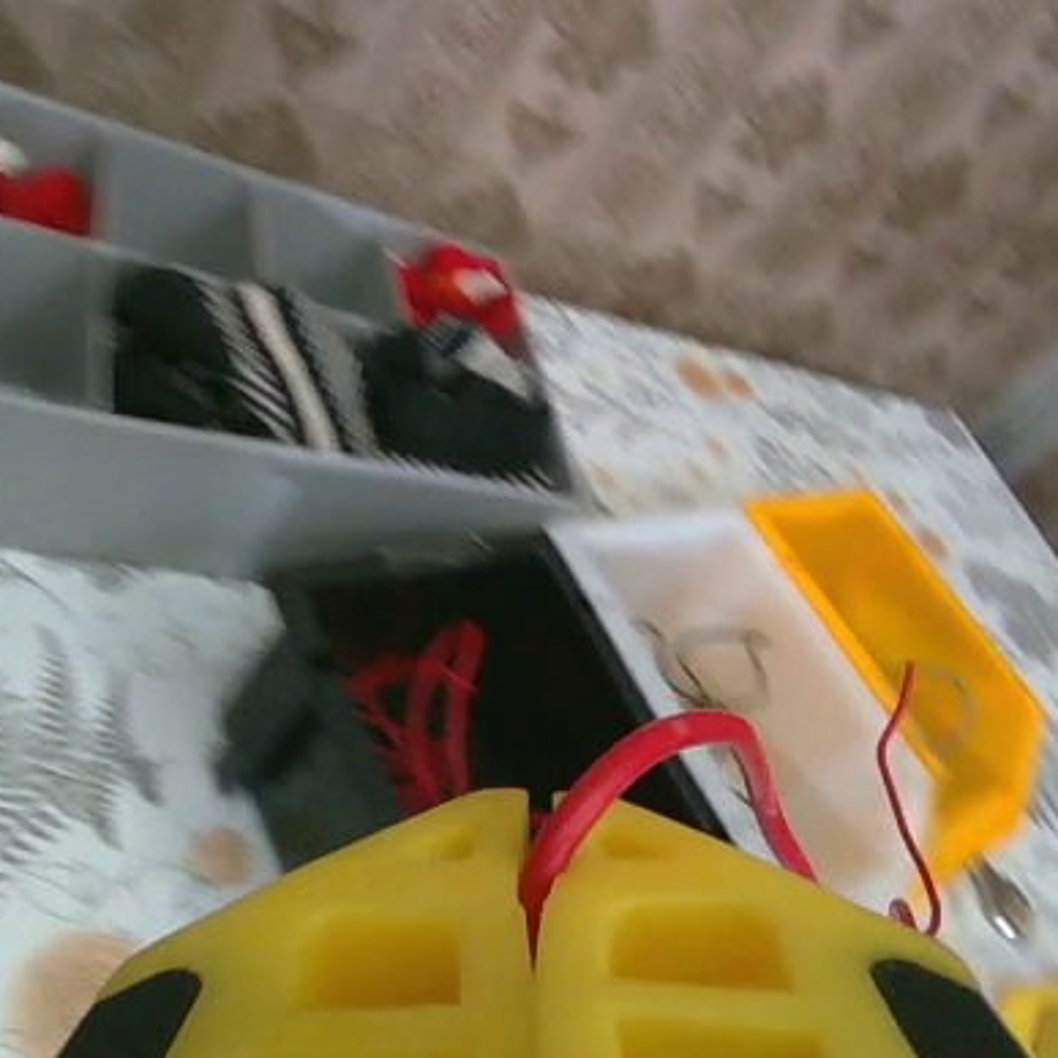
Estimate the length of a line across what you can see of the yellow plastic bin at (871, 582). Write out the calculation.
Real size ≈ 17.7 cm
Edges: (833, 495), (1008, 832)
Size in the image = √((1008 - 833)² + (832 - 495)²) = 380 px
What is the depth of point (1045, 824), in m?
0.586
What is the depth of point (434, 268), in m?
0.491
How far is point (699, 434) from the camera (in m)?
0.667
